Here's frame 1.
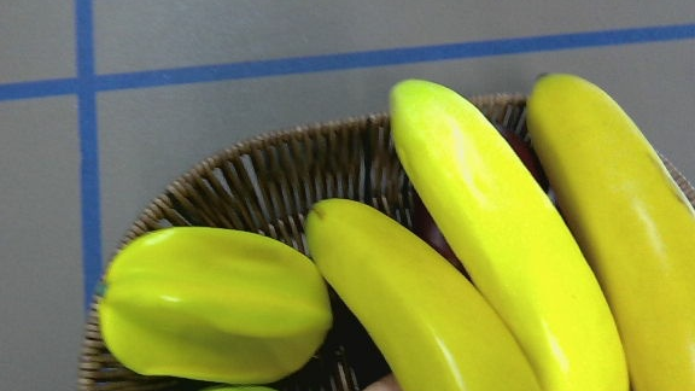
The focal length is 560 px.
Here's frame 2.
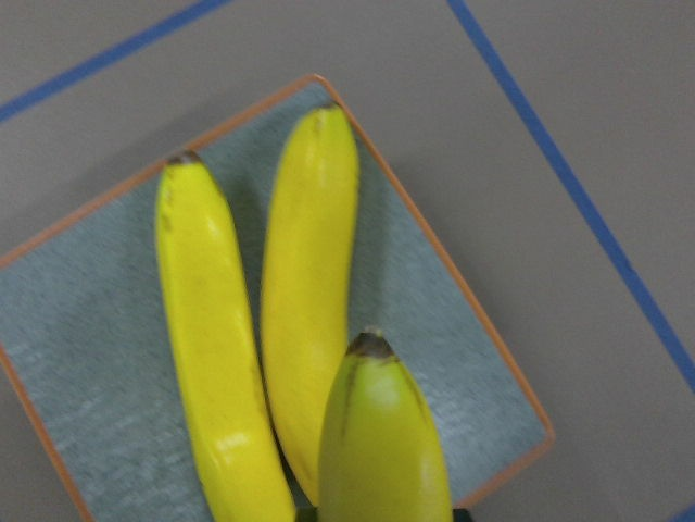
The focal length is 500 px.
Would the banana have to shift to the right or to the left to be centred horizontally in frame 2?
right
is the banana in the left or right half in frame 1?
right
